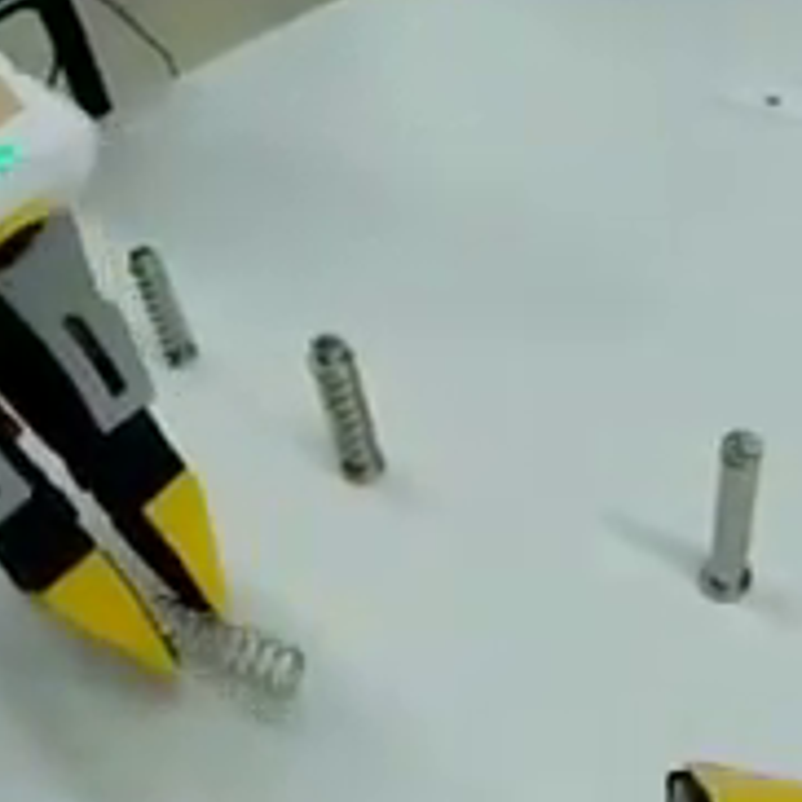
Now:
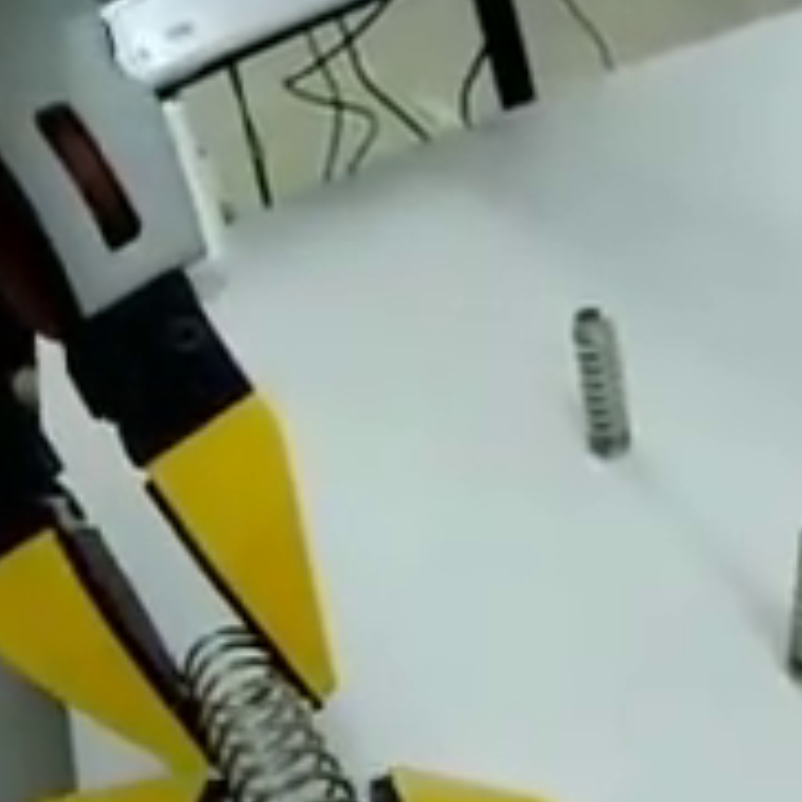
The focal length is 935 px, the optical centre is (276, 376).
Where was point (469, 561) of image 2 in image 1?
hidden
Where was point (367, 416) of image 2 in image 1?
out of view
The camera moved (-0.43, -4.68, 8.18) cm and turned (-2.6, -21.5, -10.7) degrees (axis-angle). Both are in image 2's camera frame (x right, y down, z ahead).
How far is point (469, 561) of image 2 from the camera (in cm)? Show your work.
In image 1: hidden, so can't triangulate
Depth ≈ 31.3 cm
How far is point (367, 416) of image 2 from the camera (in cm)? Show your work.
In image 1: out of view, so can't triangulate
Depth ≈ 40.4 cm
